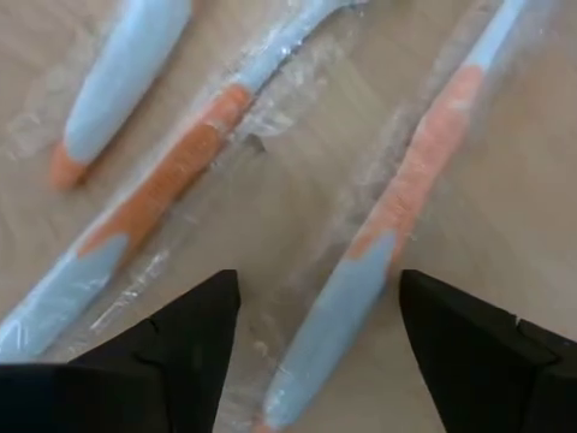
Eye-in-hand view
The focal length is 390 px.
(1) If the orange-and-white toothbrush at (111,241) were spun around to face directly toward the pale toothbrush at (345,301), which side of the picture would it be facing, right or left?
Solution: right
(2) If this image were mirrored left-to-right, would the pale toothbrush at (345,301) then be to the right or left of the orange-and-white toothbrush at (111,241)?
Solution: left
